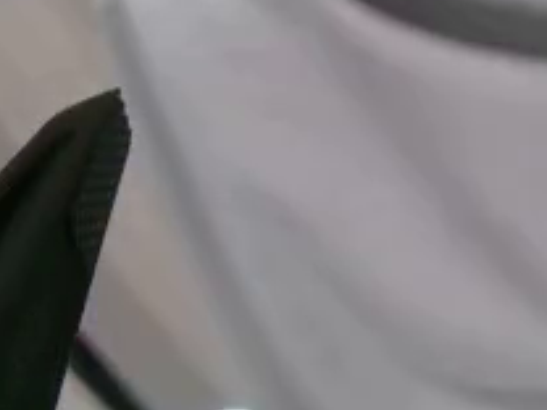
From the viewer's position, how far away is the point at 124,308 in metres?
1.427

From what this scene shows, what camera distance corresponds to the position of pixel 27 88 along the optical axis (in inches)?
46.45

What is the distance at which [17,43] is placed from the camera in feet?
3.726

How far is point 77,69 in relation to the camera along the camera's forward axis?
3.782ft
